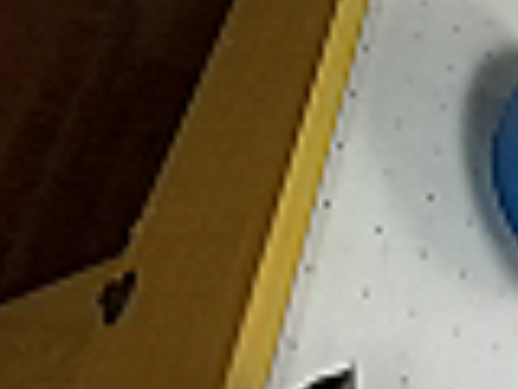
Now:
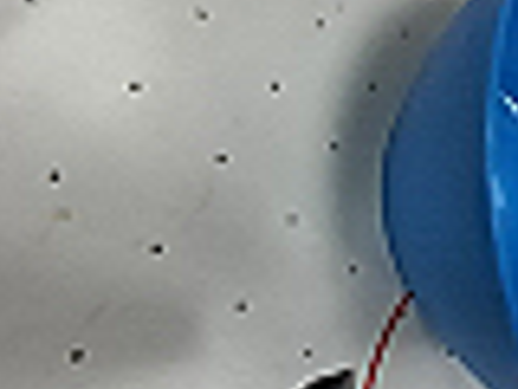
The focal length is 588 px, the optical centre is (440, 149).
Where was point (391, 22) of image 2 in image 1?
[474, 88]
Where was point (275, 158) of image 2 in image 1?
[449, 192]
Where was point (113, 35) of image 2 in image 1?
[369, 153]
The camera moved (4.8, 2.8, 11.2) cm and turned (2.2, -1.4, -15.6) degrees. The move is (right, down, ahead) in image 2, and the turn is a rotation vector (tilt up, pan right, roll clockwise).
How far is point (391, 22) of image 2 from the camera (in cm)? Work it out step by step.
In image 1: (474, 88)
Lens distortion: small
Corrected for the turn = (474, 88) rotated by (-2.2, 1.4, 15.6) degrees = (500, 124)
Shift in x = 500 - 391 = 109 px
Pixels from centre = 500 - 440 = 60 px
Depth = (focal length * move right - pixels from centre * move ahead) / shift = (588 * 4.8 - 60 * 11.2) / 109 = (2822.4 - 672) / 109 = 2150.4 / 109 = 19.7 cm
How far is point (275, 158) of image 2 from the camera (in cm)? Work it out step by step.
In image 1: (449, 192)
Lens distortion: small
Corrected for the turn = (449, 192) rotated by (-2.2, 1.4, 15.6) degrees = (448, 217)
Shift in x = 448 - 275 = 173 px
Pixels from centre = 448 - 440 = 8 px
Depth = (focal length * move right - pixels from centre * move ahead) / shift = (588 * 4.8 - 8 * 11.2) / 173 = (2822.4 - 89.6) / 173 = 2732.8 / 173 = 15.8 cm
